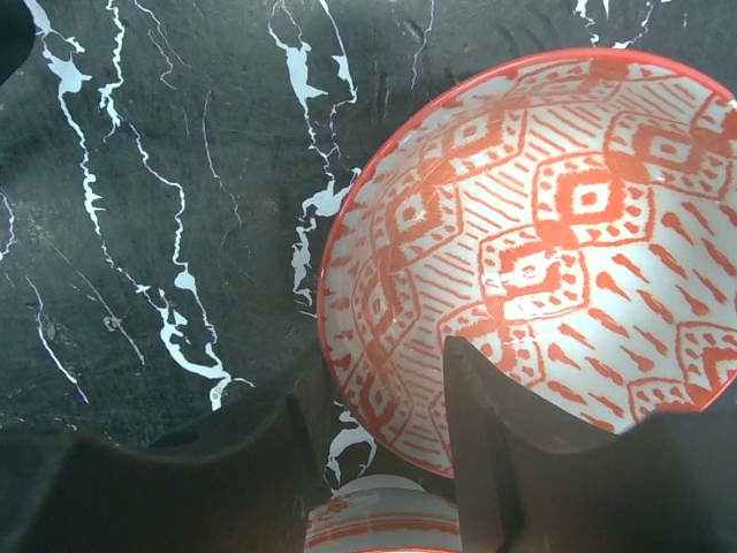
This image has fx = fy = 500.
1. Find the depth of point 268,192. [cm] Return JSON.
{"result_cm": 16.2}
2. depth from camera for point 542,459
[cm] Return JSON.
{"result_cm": 6.0}
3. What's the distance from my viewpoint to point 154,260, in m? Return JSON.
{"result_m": 0.172}
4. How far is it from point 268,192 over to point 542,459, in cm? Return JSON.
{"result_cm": 12.5}
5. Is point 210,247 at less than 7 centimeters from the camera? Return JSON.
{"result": false}
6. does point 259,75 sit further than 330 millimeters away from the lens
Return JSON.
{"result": false}
